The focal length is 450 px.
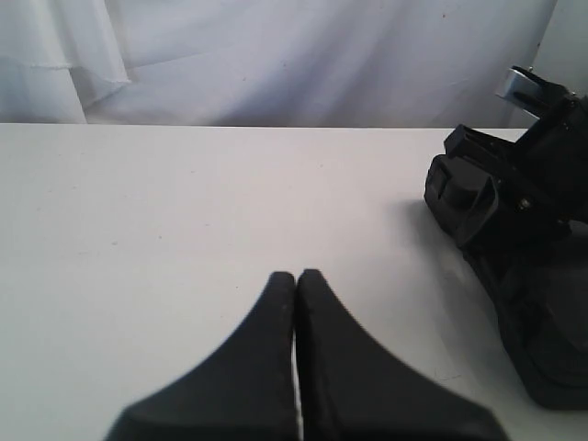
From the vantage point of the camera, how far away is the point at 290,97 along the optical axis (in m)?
0.832

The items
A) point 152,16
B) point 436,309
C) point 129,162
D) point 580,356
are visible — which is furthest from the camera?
point 152,16

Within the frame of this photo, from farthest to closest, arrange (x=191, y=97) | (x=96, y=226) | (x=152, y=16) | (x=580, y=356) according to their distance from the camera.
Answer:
(x=191, y=97) → (x=152, y=16) → (x=96, y=226) → (x=580, y=356)

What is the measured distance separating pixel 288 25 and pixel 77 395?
0.645 m

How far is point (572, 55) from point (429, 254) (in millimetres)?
598

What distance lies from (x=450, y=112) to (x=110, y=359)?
2.487 feet

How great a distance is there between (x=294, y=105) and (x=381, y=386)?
2.631 ft

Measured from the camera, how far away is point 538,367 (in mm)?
291

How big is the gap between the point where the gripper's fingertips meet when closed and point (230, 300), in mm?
267

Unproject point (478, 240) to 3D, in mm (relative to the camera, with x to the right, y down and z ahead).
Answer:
(149, 32, 364)

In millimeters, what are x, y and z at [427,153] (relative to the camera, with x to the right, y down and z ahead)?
(186, -63, 623)

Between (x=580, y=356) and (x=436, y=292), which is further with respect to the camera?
(x=436, y=292)

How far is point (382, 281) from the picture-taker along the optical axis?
39.8 cm

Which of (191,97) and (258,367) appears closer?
(258,367)

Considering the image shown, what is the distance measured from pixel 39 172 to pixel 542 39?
828 millimetres

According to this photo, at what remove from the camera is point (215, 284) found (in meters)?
0.393

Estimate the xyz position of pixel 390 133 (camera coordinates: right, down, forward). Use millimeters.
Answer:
(147, -100, 681)

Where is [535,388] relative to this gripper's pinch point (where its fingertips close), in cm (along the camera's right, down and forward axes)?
(15.6, 9.0, 17.6)

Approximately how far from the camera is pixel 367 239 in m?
0.451

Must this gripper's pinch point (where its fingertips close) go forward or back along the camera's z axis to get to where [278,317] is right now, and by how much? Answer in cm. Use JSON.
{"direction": "back", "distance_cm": 3.0}

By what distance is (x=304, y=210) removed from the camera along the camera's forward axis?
0.493 m

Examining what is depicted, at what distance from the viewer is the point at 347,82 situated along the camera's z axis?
833 millimetres

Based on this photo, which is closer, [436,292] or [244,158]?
[436,292]

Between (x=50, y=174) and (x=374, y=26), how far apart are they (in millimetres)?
561

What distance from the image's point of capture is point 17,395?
30.1 cm

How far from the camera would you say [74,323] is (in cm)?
35.4

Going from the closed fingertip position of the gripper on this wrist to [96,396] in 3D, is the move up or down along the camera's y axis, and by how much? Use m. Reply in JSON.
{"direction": "down", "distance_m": 0.097}
